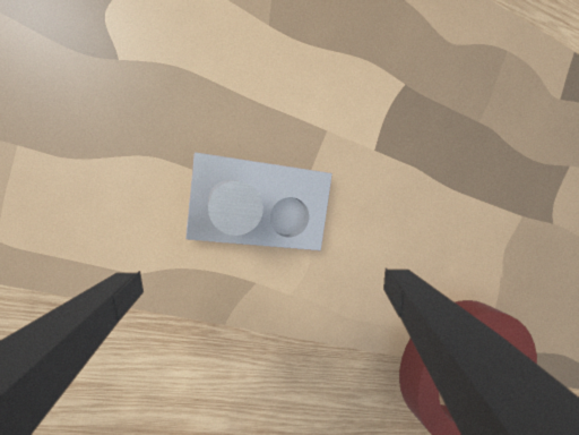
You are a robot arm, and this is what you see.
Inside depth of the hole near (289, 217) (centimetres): 1.0
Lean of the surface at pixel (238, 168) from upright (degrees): 90
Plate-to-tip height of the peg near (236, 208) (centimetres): 4.3
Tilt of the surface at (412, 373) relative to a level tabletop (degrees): 90
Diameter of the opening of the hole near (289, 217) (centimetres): 2.6
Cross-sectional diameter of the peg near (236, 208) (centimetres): 2.6
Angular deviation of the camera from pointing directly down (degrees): 16
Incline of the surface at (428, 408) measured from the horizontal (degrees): 0
